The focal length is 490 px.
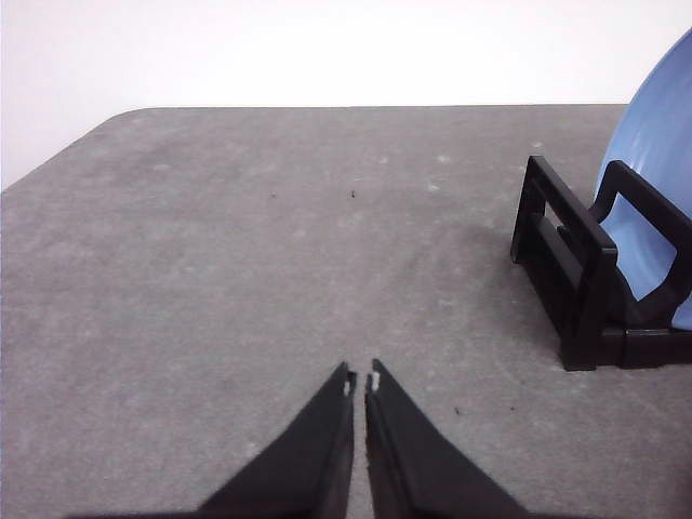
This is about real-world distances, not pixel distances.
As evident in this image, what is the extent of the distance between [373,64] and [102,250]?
441mm

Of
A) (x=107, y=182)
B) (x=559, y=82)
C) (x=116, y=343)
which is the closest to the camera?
(x=116, y=343)

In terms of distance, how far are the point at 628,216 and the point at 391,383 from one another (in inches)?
11.50

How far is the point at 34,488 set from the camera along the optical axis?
0.225 metres

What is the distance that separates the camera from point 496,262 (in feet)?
1.215

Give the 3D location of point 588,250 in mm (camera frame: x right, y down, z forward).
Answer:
(117, -4, 251)

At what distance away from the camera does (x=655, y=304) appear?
0.271 m

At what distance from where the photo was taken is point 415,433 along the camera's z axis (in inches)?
3.50

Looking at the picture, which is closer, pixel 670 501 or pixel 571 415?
pixel 670 501

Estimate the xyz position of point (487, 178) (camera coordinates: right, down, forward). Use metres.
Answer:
(0.128, -0.080, 0.493)

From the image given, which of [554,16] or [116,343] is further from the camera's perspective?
[554,16]

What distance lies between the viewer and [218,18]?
2.129ft

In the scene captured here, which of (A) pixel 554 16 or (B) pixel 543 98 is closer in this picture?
(A) pixel 554 16

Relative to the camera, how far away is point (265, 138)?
0.605 metres

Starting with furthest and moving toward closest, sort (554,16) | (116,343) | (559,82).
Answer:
(559,82)
(554,16)
(116,343)

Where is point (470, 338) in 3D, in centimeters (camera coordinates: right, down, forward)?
(6.8, 4.9, 30.2)

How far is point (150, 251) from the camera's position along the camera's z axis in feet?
1.289

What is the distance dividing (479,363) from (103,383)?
21.4 cm

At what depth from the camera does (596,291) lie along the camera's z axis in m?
0.252

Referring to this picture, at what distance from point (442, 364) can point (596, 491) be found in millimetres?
96

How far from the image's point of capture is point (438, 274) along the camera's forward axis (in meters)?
0.359

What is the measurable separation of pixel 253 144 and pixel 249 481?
55.6 cm

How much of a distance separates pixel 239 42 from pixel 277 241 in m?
0.392
